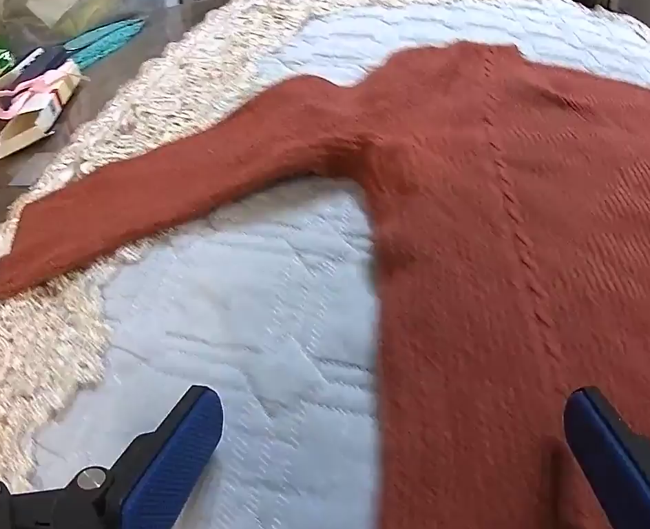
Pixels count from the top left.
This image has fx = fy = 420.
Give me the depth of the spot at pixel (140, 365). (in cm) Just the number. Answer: 14.4
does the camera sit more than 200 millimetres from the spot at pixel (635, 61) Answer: yes
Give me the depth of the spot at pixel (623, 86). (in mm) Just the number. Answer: 253
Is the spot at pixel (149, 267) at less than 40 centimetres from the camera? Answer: yes
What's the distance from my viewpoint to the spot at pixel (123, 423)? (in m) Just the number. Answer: 0.130
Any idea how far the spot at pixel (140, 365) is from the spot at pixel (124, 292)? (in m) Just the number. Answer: 0.039
